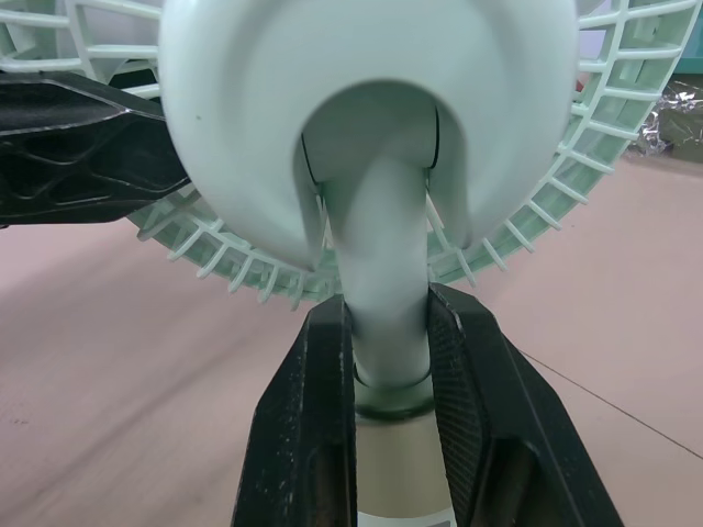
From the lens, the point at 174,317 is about 10.8 inches away.
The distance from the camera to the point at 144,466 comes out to 7.9 inches.
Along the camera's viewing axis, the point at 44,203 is 3.0 inches out.
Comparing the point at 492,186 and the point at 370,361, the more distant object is the point at 370,361.
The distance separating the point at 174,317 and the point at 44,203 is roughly 8.3 inches.
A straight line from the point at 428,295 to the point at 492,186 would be 1.3 inches long.
